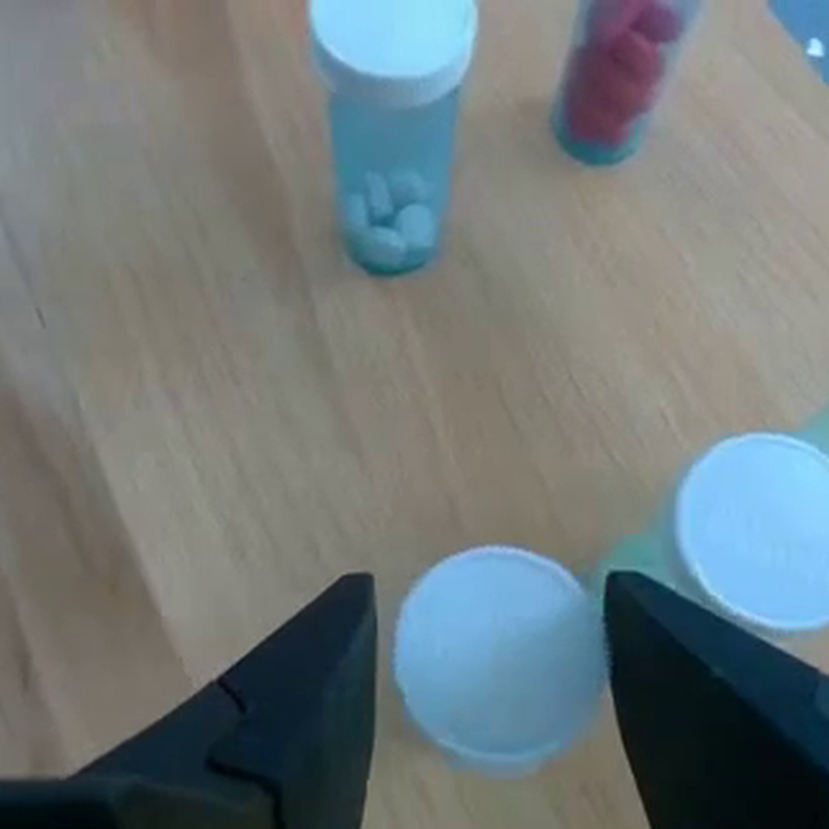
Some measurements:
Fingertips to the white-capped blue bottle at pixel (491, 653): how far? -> Estimated at 0.5 in.
